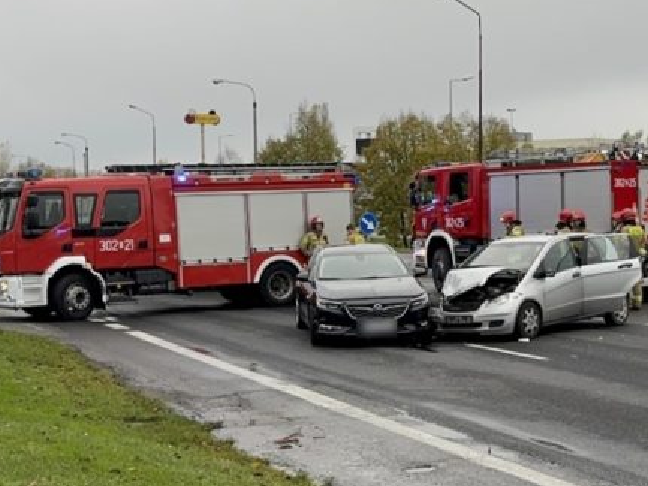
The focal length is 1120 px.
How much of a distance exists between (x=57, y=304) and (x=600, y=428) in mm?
13299

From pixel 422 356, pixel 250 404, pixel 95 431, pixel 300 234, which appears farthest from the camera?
pixel 300 234

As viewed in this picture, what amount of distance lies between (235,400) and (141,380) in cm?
205

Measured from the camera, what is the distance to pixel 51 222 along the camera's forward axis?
807 inches

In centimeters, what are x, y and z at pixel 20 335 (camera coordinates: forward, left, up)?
(1670, 441, -136)

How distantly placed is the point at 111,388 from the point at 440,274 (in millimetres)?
14733

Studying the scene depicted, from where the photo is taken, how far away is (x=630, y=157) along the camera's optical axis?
23.5m

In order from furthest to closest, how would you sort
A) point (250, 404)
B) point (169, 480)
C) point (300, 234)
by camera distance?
point (300, 234), point (250, 404), point (169, 480)

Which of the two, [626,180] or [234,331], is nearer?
[234,331]

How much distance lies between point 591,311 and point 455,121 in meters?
48.8

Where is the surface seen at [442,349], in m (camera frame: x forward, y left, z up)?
(15.24, -1.63, -1.46)

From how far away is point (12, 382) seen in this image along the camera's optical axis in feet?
38.2

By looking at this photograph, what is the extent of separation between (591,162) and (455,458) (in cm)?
1613

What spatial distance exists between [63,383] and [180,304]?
39.1 ft

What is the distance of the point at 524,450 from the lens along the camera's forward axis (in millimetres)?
8738

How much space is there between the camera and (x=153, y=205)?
21272mm

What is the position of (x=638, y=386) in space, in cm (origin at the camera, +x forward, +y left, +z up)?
(1150, -330, -151)

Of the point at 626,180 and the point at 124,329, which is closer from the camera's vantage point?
the point at 124,329

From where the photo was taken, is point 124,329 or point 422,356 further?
point 124,329

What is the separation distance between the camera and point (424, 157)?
5590 cm

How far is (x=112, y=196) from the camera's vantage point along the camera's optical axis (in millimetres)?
20985

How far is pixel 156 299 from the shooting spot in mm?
25713

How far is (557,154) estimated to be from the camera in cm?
2512
